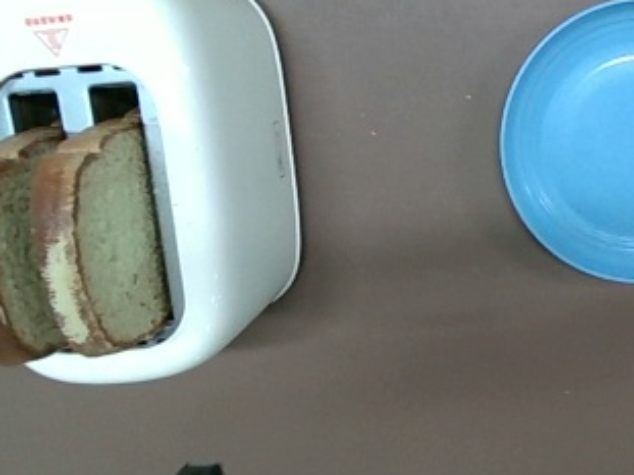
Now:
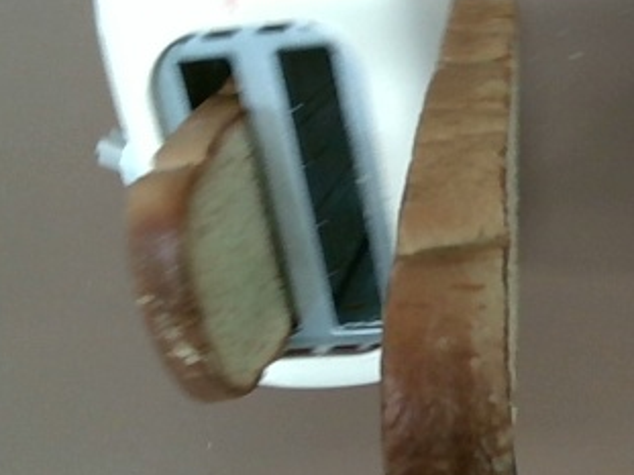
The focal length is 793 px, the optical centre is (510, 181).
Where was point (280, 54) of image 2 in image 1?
[92, 89]
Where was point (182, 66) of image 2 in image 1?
[15, 97]
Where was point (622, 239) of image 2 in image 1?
[417, 293]
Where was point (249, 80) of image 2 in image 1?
[68, 108]
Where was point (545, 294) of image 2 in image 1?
[351, 345]
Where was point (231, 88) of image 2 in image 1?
[57, 123]
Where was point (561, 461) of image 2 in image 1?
out of view
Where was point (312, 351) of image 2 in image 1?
[108, 347]
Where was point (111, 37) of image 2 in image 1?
out of view
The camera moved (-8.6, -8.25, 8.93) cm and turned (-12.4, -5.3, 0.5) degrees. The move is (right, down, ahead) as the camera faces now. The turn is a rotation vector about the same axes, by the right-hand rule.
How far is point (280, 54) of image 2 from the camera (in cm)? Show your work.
In image 1: (92, 89)
Lens distortion: small
Without the rotation = (92, 89) rotated by (12.4, 5.3, -0.5) degrees = (163, -81)
Shift in y = -81 - 54 = -135 px
Pixels from centre = -81 - 181 = -262 px
Depth = (focal length × move down - pixels from centre × move ahead) / shift = (793 × (-8.25) - (-262) × 8.93) / (-135) = (-6542.25 - (-2339.66)) / (-135) = -4202.59 / (-135) = 31.1 cm
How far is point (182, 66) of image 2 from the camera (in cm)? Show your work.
In image 1: (15, 97)
Lens distortion: small
Without the rotation = (15, 97) rotated by (12.4, 5.3, -0.5) degrees = (91, -70)
Shift in y = -70 - 66 = -136 px
Pixels from centre = -70 - 181 = -251 px
Depth = (focal length × move down - pixels from centre × move ahead) / shift = (793 × (-8.25) - (-251) × 8.93) / (-136) = (-6542.25 - (-2241.43)) / (-136) = -4300.82 / (-136) = 31.6 cm
